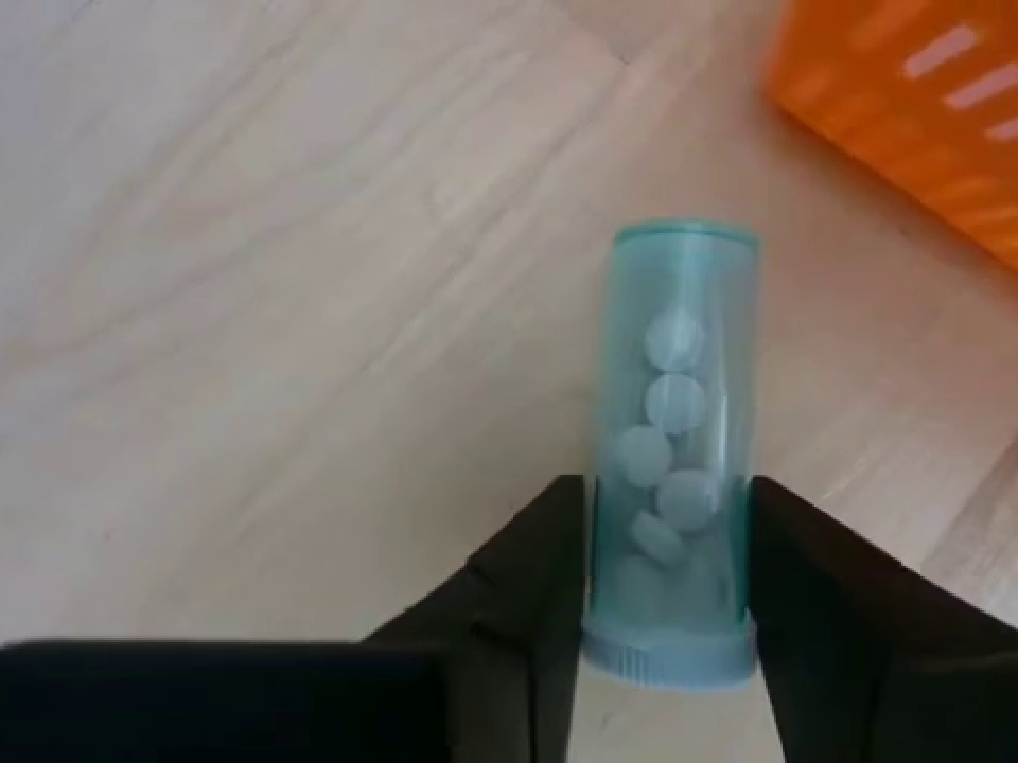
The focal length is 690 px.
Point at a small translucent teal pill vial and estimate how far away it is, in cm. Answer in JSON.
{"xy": [677, 382], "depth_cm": 10.0}
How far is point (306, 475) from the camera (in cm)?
12.1
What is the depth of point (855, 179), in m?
0.129
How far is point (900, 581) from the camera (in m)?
0.072
